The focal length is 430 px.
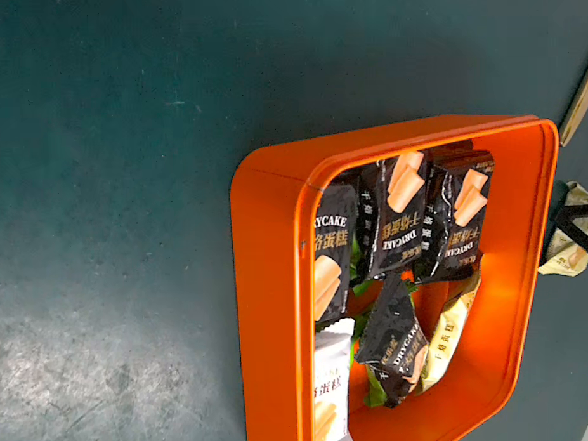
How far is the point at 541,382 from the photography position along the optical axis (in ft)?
1.61

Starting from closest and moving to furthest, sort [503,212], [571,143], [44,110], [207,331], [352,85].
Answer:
[44,110]
[207,331]
[352,85]
[503,212]
[571,143]

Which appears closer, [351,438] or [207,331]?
[207,331]

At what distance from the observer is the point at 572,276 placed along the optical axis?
475 millimetres

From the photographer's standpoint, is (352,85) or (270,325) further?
(352,85)

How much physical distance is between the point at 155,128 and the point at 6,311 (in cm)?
9.4

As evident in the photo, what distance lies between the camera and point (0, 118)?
142 mm

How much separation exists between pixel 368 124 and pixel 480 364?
182 mm

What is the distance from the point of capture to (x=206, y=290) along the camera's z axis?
21.0 centimetres

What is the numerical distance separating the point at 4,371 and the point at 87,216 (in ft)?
0.23

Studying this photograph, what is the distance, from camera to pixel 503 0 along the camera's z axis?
310 mm

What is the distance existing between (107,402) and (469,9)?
0.29 metres

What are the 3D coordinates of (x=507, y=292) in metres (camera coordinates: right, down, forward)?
(0.134, 0.046, 0.301)

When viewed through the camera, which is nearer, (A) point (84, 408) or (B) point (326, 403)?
(A) point (84, 408)

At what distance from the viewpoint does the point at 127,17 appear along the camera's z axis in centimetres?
16.6

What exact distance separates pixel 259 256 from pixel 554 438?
547 mm

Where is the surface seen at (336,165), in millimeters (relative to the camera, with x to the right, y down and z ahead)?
(15, -19, 174)

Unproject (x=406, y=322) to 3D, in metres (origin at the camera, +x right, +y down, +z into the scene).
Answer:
(0.062, 0.056, 0.256)

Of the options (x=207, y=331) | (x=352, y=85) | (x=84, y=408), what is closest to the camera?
(x=84, y=408)

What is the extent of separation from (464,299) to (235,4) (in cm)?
21.7

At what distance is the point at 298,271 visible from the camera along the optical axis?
176 millimetres

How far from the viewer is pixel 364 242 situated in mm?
234

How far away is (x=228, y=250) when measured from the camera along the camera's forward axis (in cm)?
21.5
